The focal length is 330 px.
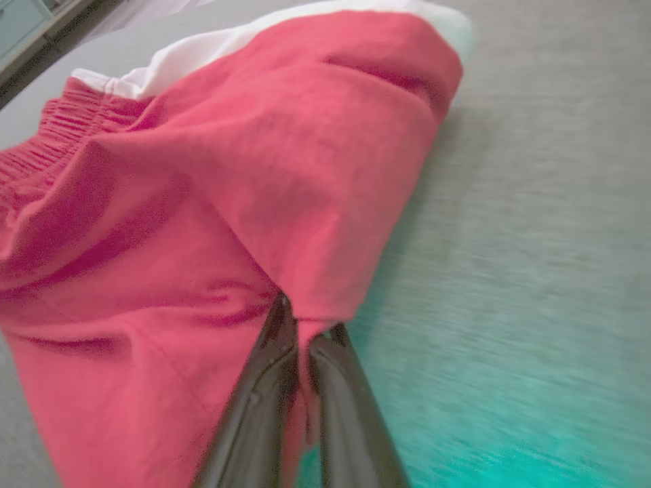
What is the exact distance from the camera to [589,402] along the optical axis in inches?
3.05

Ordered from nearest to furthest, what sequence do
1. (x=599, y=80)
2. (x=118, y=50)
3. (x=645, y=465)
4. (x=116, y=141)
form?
(x=645, y=465) → (x=116, y=141) → (x=599, y=80) → (x=118, y=50)

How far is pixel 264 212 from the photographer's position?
0.093 m

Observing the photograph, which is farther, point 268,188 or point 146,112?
point 146,112

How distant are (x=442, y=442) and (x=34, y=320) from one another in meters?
0.143

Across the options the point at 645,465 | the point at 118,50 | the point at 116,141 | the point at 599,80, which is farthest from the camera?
the point at 118,50

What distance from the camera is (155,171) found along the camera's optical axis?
0.108 meters

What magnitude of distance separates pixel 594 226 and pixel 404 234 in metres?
0.052

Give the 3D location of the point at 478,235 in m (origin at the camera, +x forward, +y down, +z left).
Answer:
(0.106, -0.002, -0.046)

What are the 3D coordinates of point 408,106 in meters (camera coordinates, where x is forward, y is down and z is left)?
(0.101, -0.039, -0.023)

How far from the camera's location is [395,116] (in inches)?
3.87

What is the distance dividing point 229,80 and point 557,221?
0.380 ft

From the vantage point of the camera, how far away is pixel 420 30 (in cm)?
10.4

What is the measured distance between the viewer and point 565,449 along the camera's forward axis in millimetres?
74

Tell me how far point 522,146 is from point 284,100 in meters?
0.082

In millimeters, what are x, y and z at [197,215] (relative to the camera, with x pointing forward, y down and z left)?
(115, -10, 45)

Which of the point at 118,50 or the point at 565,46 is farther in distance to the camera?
the point at 118,50

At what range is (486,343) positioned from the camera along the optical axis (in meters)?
0.089

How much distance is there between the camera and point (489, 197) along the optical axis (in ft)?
0.366

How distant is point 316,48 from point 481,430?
0.114 m

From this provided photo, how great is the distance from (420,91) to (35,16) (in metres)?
2.449

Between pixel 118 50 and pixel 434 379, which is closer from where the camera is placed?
pixel 434 379

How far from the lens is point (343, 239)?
87 mm
